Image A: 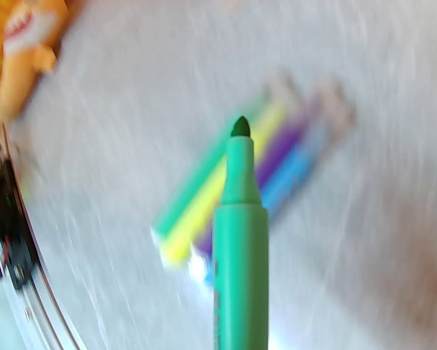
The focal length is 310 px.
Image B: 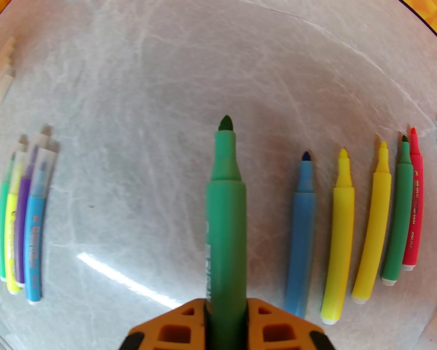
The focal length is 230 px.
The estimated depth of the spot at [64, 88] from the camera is 14cm.
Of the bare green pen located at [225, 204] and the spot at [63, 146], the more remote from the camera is the spot at [63, 146].
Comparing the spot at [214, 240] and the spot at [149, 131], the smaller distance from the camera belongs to the spot at [214, 240].
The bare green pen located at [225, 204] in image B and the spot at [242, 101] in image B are 9cm apart.
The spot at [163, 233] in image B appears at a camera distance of 14cm.
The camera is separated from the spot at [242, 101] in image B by 14cm.
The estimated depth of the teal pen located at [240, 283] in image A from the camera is 7cm.
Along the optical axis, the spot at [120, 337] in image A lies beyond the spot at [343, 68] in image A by 3cm.
